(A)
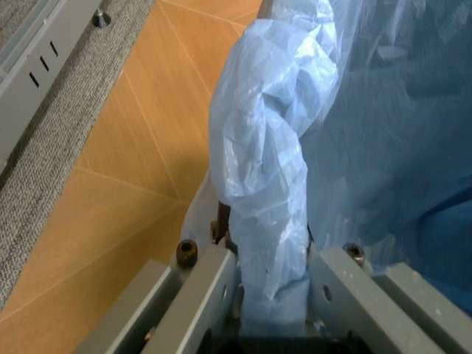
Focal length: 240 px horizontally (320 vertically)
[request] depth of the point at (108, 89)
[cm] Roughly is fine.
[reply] The distance from the camera to the point at (108, 89) is 50 cm.
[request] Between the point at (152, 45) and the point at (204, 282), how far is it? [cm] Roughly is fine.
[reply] Going straight from the point at (204, 282) to the point at (152, 45) covers 58 cm.
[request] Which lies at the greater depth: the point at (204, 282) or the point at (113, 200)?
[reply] For the point at (204, 282) versus the point at (113, 200), the deeper object is the point at (113, 200).
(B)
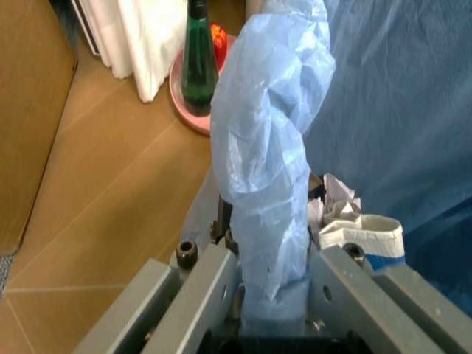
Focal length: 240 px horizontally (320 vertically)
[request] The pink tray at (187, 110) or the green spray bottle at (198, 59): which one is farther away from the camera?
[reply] Of the pink tray at (187, 110) and the green spray bottle at (198, 59), the one sitting further away is the pink tray.
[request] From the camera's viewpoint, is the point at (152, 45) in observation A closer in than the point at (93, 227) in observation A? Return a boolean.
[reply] False
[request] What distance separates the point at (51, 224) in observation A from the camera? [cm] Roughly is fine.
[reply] The depth of the point at (51, 224) in observation A is 39 cm.
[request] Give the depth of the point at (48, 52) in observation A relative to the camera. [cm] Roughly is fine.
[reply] The point at (48, 52) in observation A sits 43 cm from the camera.
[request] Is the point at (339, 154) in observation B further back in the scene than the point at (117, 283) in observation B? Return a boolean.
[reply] False
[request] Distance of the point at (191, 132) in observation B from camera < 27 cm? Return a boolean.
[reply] False
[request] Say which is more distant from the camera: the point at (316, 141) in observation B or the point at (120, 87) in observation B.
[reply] Comparing the point at (316, 141) in observation B with the point at (120, 87) in observation B, the object at greater depth is the point at (120, 87) in observation B.
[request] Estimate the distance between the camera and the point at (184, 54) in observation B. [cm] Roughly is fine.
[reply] Relative to the camera, the point at (184, 54) in observation B sits at a depth of 43 cm.
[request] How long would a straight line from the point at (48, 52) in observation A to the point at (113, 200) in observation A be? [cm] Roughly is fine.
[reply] Taking depth into account, the point at (48, 52) in observation A and the point at (113, 200) in observation A are 24 cm apart.
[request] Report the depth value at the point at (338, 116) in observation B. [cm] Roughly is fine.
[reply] From the lens, the point at (338, 116) in observation B is about 21 cm away.
